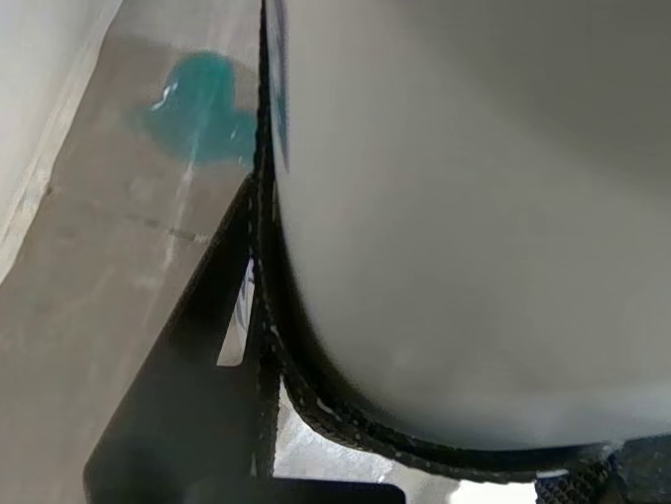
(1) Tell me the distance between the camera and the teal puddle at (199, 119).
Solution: 0.25 m
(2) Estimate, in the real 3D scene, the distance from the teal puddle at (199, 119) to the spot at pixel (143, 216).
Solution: 0.04 m
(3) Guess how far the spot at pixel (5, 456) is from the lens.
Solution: 0.22 m
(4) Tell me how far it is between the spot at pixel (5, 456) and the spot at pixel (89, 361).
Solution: 0.04 m
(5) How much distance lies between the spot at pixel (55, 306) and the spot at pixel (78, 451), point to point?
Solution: 0.05 m
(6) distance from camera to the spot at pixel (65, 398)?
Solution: 0.23 m
